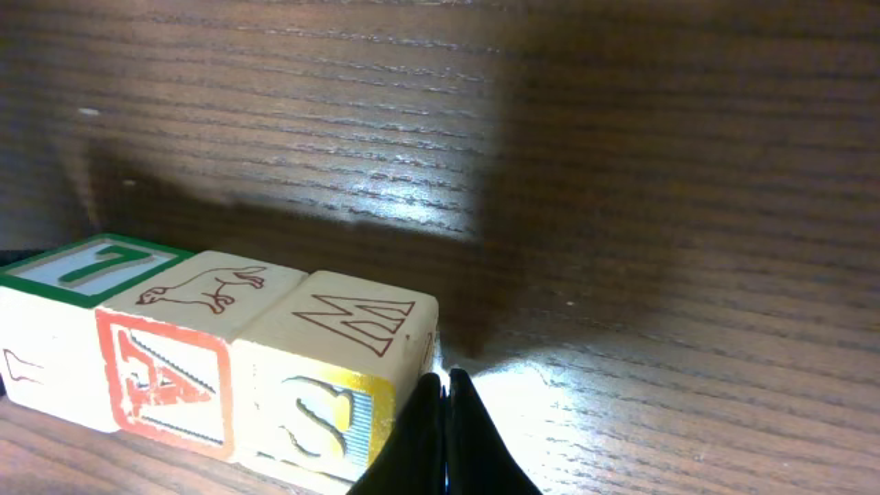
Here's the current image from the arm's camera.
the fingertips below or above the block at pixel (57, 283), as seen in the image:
below
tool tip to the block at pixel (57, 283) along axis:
0.3 inches
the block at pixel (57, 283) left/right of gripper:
left
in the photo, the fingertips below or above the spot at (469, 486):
above
